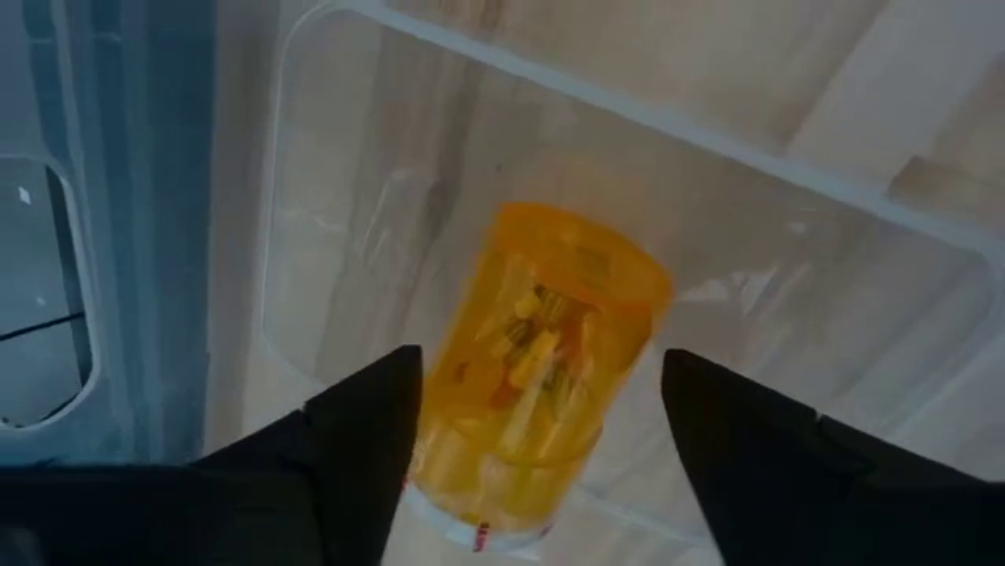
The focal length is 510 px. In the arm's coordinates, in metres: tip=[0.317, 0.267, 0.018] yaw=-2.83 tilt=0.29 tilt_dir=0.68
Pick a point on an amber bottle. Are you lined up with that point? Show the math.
Amber bottle: pixel (542, 379)
Going straight down, the gripper lands at: (553, 377)
Gap right in the picture ≈ -0.002 m
Gap up in the picture ≈ 0.001 m
Picture right, in the arm's axes = (cos(yaw), sin(yaw)) = (cos(-2.83), sin(-2.83)) = (-0.952, -0.307)
Picture up, in the arm's axes = (-sin(yaw), cos(yaw)) = (0.307, -0.952)
Move = gap right · picture right + gap up · picture up = -0.002 · (-0.952, -0.307) + 0.001 · (0.307, -0.952) = (0.002, 0.000) m
Goal = tip + move = (0.317, 0.267) + (0.002, 0.000) = (0.319, 0.267) m
Length of the move = √(0.002² + 0.000²) = 0.002 m
Lined up (within 0.02 m)? 0.002 < 0.02, so yes
